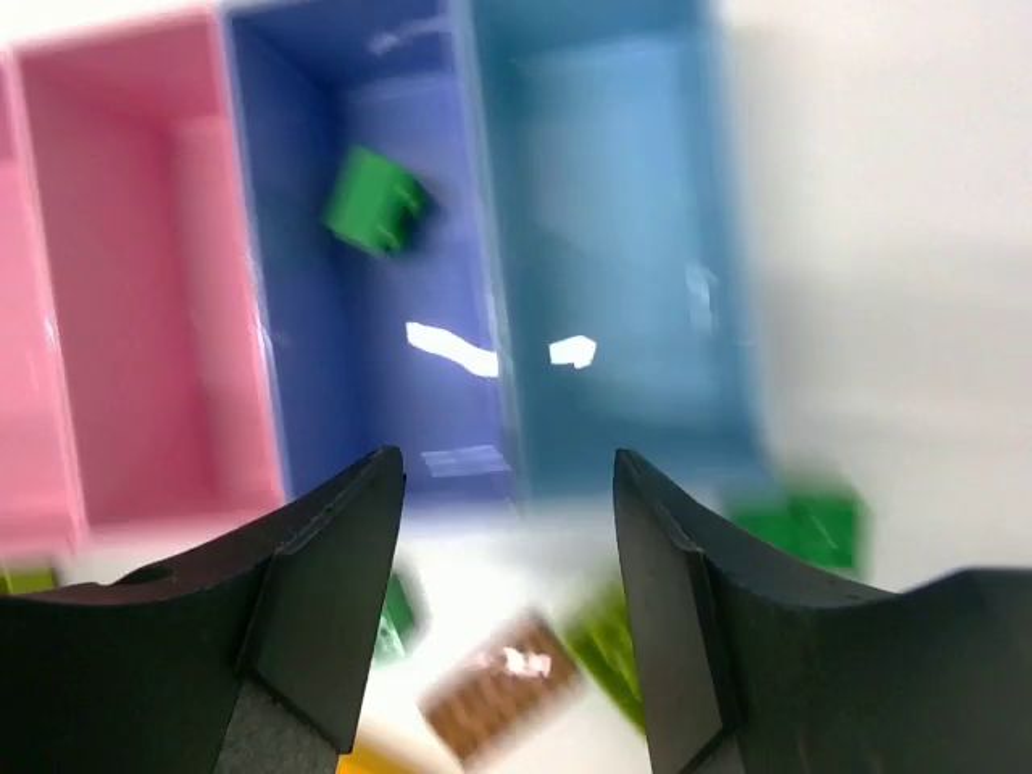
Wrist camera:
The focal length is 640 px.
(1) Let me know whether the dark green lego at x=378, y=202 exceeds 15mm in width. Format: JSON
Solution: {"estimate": true}
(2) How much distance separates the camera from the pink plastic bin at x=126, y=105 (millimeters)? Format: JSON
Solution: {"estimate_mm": 237}
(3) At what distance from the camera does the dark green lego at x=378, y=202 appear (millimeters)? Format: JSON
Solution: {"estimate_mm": 225}
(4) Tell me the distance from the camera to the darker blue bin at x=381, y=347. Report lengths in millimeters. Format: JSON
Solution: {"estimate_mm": 257}
